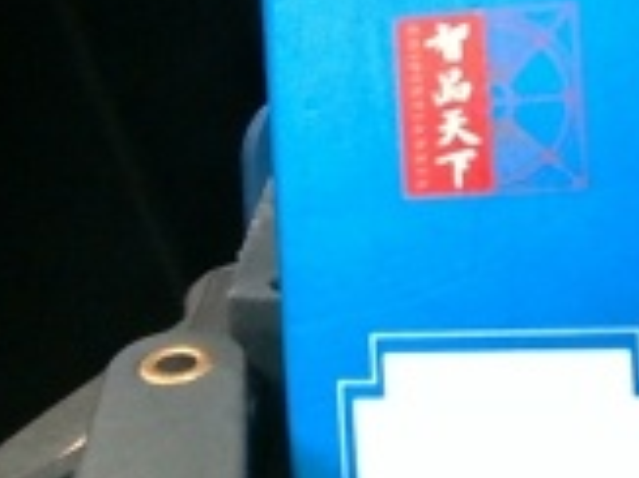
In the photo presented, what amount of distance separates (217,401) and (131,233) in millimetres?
1576

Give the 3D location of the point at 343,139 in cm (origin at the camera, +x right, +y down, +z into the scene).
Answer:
(0.2, -0.8, 6.9)

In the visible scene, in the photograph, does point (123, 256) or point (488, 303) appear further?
point (123, 256)

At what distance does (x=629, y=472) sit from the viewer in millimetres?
67

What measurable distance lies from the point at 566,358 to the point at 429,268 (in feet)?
0.043

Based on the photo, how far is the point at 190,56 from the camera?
162.1cm

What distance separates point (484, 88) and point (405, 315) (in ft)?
0.064

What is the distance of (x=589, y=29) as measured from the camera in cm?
6.3

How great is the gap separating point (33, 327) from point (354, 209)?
4.958 ft

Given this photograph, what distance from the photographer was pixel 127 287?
1630 mm

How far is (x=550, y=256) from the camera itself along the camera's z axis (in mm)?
67

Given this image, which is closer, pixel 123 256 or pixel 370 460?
pixel 370 460

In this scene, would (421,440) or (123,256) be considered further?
(123,256)

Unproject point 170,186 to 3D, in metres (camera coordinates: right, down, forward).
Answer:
(-0.279, -0.104, 1.655)

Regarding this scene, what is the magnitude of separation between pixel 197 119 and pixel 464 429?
1634mm

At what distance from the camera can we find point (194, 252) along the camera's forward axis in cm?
173.4

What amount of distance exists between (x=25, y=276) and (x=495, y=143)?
148.7cm

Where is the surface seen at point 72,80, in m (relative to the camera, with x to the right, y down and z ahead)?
(-0.412, -0.270, 1.458)

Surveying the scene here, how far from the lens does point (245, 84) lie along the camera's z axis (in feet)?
5.678

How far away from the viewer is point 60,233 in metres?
1.501

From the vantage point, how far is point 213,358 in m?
0.076
